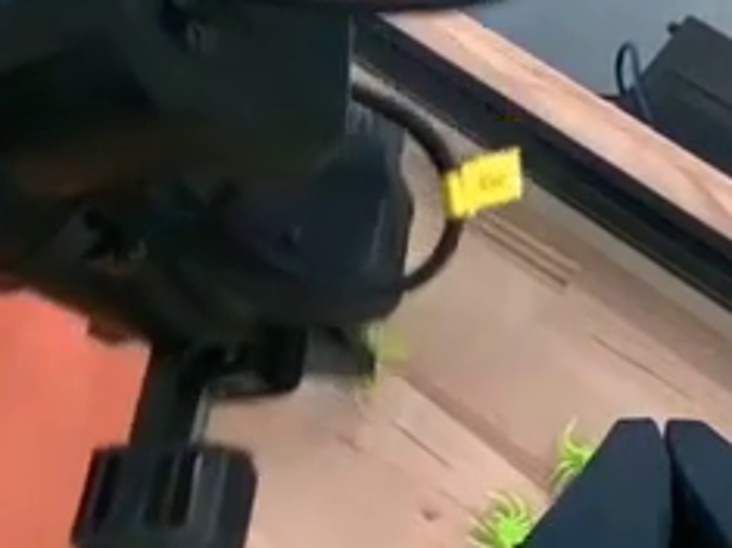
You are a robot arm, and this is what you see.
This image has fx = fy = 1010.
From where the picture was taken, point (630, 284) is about 384 mm away.
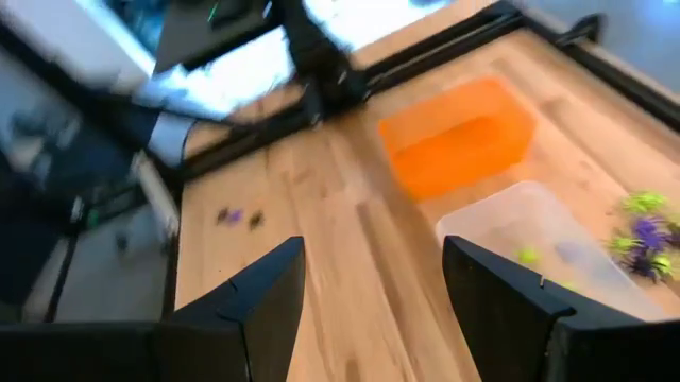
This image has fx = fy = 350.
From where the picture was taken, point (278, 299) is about 75 mm away.
